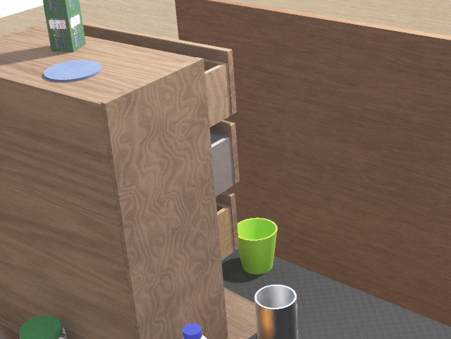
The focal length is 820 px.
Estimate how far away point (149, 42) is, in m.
1.44
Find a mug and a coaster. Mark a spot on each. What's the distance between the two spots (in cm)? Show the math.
Mug: pixel (276, 318), depth ≈ 138.2 cm
Coaster: pixel (72, 70), depth ≈ 123.7 cm
Difference across the image ≈ 50.6 cm
Depth difference = 138.2 - 123.7 = 14.5 cm
Straight-line distance = sqrt(difference across the image^2 + depth difference^2) = sqrt(50.6^2 + 14.5^2) = 52.6 cm
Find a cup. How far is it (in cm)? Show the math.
Pixel: (256, 250)
Edge pixels: (257, 218), (257, 273)
Apparent size = 273 - 218 = 55 px
Real size ≈ 11.3 cm
Depth = focal length * real size / apparent size = 820 * 11.3 / 55 = 168.5 cm
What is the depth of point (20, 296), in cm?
148.0
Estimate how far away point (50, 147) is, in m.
1.23
